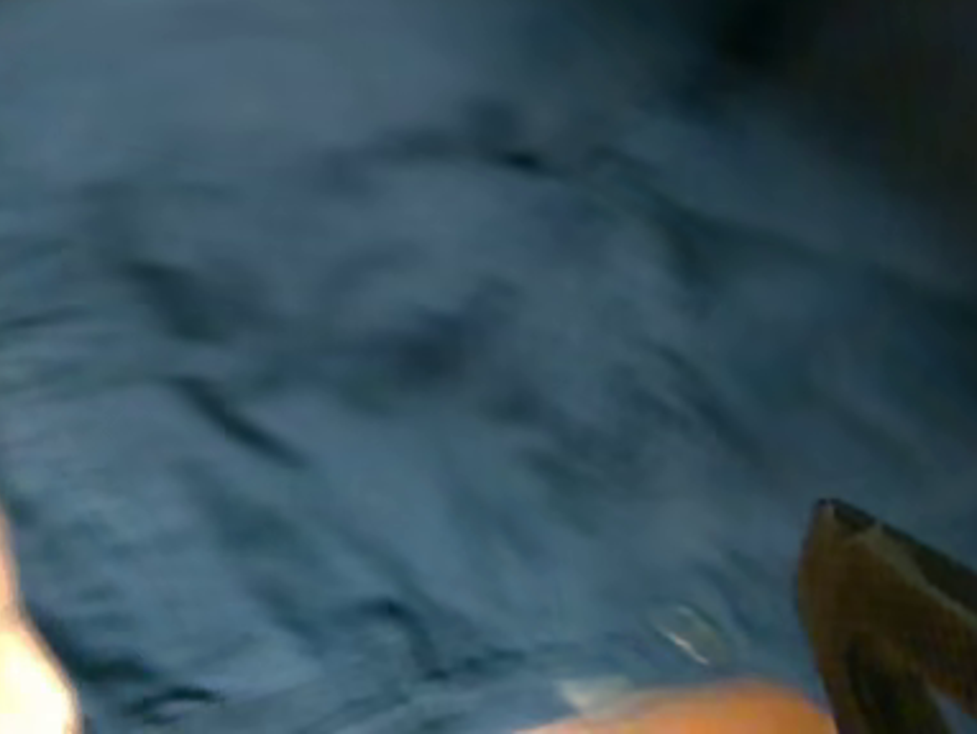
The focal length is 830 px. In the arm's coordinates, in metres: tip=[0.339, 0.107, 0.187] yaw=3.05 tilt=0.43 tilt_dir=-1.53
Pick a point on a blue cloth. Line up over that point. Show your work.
Blue cloth: at (443, 326)
Where the gripper would land: (418, 372)
Gap right in the image ≈ 0.008 m
Gap up in the image ≈ 0.017 m
Image right, in the arm's axes = (cos(yaw), sin(yaw)) = (cos(3.05), sin(3.05)) = (-0.996, 0.091)
Image up, in the arm's axes = (-sin(yaw), cos(yaw)) = (-0.091, -0.996)
Move = gap right × image right + gap up × image up = 0.008 × (-0.996, 0.091) + 0.017 × (-0.091, -0.996) = (-0.010, -0.016) m
New position = tip + move = (0.339, 0.107) + (-0.010, -0.016) = (0.329, 0.091) m
Distance to move = √((-0.010)² + (-0.016)²) = 0.019 m
Lined up to begin with (within 0.02 m)? 0.019 < 0.02, so yes
